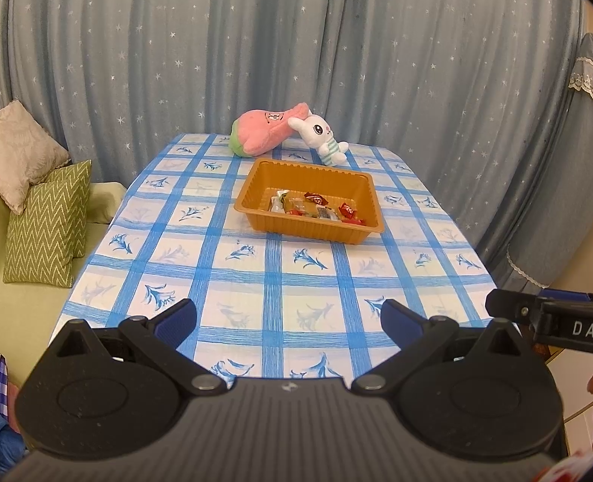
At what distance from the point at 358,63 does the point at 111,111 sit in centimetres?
94.3

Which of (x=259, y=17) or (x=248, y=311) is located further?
(x=259, y=17)

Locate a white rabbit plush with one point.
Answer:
[321, 139]

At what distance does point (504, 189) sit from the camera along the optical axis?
3.603 feet

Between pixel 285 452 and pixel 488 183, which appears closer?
pixel 285 452

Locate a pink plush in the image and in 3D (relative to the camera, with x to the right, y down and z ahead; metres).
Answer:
(263, 131), at (-0.090, -0.298, 0.727)

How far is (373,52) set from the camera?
2.625 feet

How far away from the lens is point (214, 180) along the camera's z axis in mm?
674

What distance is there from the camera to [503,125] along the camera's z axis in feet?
3.139

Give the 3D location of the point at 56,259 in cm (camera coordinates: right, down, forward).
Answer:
(-79.1, 6.8, 67.8)

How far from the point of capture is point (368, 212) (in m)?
0.565

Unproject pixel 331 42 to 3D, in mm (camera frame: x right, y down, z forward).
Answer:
(122, -664, 770)

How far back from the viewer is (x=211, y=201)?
0.601m

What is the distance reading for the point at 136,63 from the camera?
0.752 metres

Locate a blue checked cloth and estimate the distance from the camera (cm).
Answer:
[281,273], 46.8 cm

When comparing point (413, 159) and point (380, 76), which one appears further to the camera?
point (413, 159)

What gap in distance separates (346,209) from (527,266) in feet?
4.022

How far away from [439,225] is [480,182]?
0.794 metres

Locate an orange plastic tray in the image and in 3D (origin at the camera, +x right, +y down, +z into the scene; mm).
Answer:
(259, 216), at (-67, -44, 504)

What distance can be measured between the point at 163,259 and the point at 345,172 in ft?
1.431

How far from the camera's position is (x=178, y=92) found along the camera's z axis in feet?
2.801
